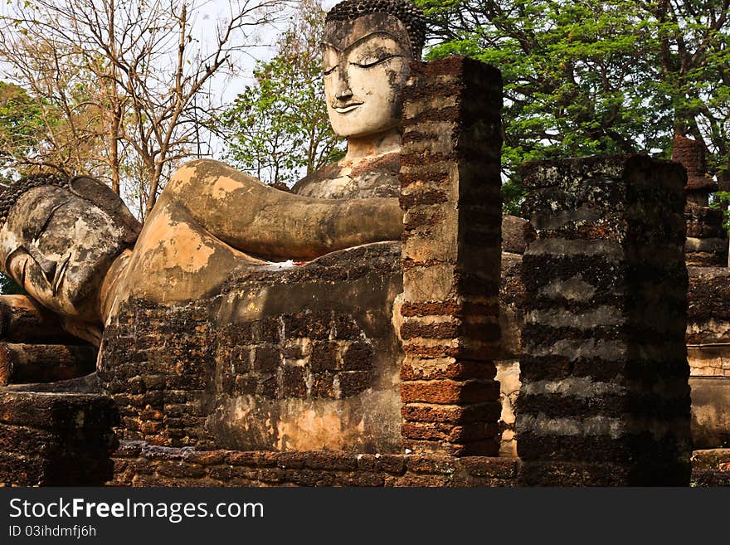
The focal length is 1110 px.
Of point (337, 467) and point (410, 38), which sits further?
point (410, 38)

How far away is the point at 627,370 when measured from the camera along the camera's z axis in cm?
468

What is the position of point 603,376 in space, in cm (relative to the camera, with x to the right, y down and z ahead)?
(101, 44, 472)

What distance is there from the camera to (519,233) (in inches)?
308

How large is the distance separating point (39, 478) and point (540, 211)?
2620 millimetres

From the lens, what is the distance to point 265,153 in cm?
1753

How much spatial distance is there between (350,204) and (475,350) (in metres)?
1.75

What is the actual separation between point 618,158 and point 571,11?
48.9 ft

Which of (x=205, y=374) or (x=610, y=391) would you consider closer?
(x=610, y=391)

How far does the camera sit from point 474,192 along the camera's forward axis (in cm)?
655

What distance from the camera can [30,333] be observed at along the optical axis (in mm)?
9977

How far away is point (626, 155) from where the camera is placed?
477 cm

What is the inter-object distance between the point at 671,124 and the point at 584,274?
15733 millimetres

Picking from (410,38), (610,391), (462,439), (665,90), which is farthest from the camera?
(665,90)

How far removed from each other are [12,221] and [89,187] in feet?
2.43

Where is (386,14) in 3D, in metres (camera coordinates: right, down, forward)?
(0.18, -2.14, 9.22)

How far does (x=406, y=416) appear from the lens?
257 inches

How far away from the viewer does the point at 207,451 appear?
752 centimetres

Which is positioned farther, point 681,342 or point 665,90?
point 665,90

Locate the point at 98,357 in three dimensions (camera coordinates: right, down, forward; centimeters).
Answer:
(-207, 66, 863)

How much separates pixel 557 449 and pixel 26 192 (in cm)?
649

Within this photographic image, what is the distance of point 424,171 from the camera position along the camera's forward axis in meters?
6.60

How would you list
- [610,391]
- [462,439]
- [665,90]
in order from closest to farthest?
[610,391], [462,439], [665,90]
